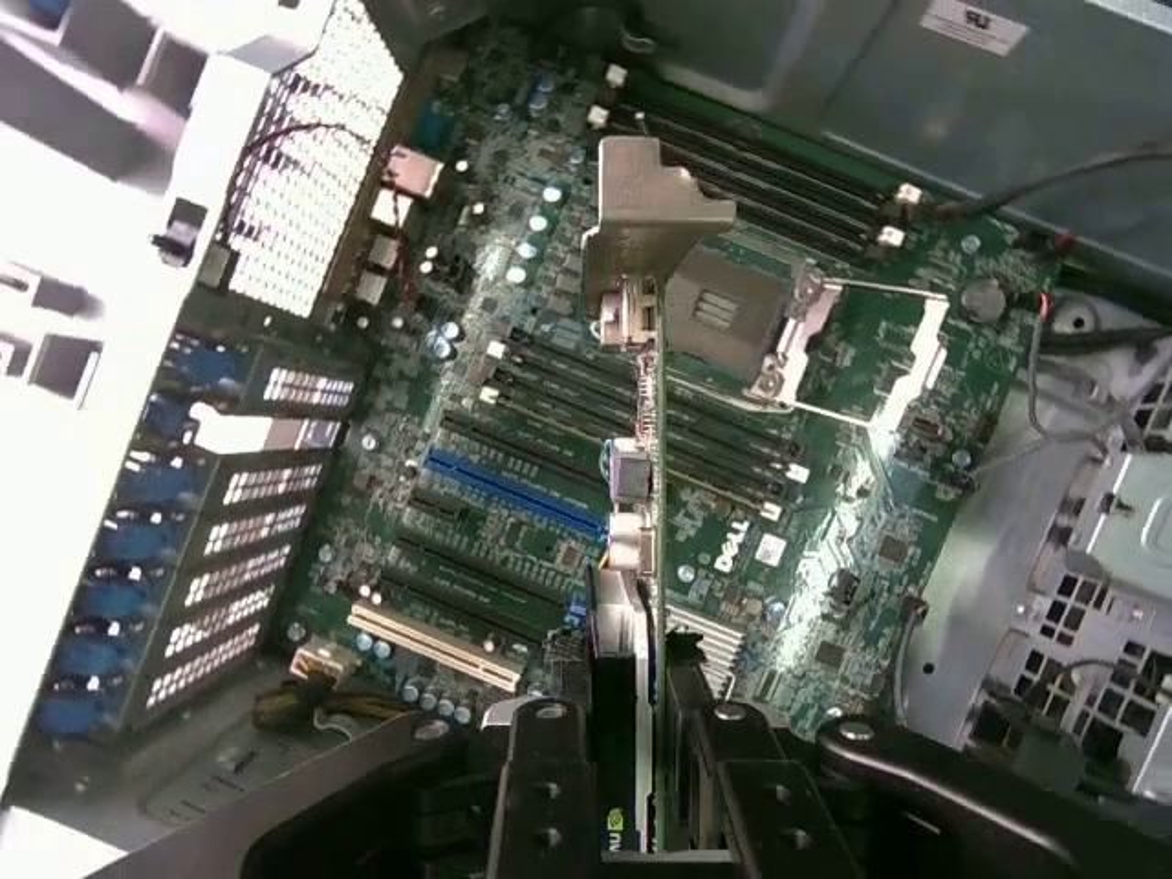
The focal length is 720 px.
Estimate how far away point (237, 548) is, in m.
0.282
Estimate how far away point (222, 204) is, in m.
0.198
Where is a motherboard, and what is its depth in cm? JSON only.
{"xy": [848, 334], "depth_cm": 33.9}
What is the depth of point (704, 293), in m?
0.340
